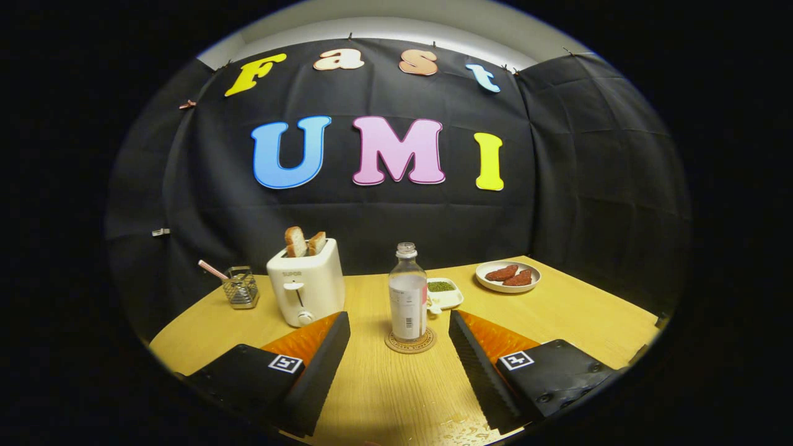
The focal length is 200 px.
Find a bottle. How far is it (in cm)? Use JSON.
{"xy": [409, 276], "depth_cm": 28.9}
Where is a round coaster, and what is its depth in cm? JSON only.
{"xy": [425, 342], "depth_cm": 29.8}
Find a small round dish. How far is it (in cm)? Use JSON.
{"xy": [488, 267], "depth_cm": 60.7}
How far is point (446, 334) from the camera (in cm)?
32.2
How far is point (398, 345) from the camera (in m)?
0.293
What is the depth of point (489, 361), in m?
0.072
